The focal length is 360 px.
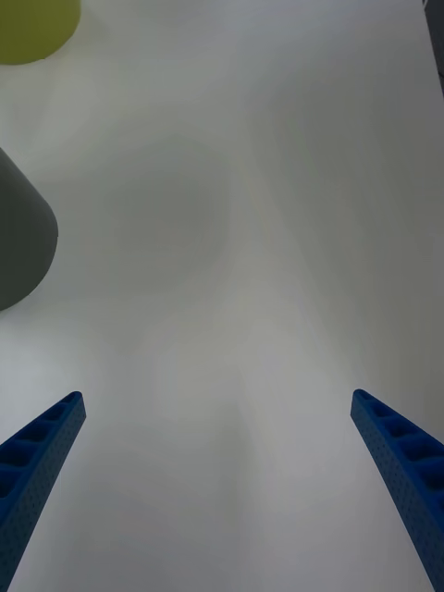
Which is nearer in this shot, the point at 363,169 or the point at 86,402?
the point at 86,402

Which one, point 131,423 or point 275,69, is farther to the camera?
point 275,69

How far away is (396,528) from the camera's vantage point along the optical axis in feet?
0.981

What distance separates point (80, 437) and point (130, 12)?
529 millimetres

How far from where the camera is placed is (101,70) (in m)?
0.456

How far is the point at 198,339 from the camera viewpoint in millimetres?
354

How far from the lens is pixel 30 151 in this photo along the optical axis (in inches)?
17.10

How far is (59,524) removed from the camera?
12.81 inches

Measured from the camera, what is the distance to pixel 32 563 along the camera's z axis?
320 millimetres

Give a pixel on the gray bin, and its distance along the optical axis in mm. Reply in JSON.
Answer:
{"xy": [20, 241], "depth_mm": 337}

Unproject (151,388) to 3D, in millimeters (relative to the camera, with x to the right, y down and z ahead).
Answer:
(-66, 86, 347)

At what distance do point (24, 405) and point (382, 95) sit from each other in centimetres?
50.8

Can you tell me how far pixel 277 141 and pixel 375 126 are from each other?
0.108m

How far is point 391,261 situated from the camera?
35.7 centimetres

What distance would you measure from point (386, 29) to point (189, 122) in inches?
10.41

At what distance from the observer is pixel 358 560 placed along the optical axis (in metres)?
0.296

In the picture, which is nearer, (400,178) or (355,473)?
(355,473)

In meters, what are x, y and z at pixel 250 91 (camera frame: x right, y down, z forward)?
(0.035, -0.244, 0.426)
